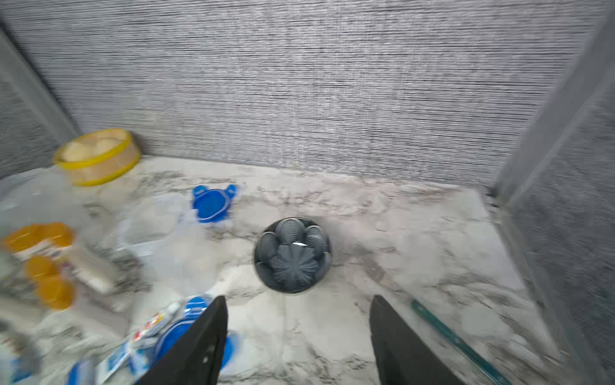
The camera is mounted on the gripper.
**For my depth test, please say which of the point at x=319, y=267 and the point at x=125, y=19 is the farther object. Tell me briefly.**
Probably the point at x=125, y=19.

**Find the depth of the point at x=117, y=348. Report lengths in inches. Tell me briefly.**
11.5 inches from the camera.

**Please tell me the depth of the point at x=537, y=51 as seen from the camera. Report lengths in inches. Tell me briefly.**
Around 11.8 inches.

**How long would a straight line from the point at x=286, y=343 to the point at x=125, y=19 be? Report lengths in inches. Tell me briefly.**
About 25.4 inches, straight-line.

**Camera-to-point at x=237, y=76 range? Report lengths in inches. Tell me briefly.**
17.5 inches, roughly.

**Quick one: depth of the point at x=105, y=14? Report lengths in inches. Tell me briefly.**
Approximately 17.8 inches.

**the point at x=286, y=343 further than 20 inches from cam
Write 1 for yes and 0 for no.**
0

**In the actual world, the point at x=537, y=51 is how far from the point at x=237, y=76? Report lengths in inches. Answer in a sentence.**
They're about 19.1 inches apart.

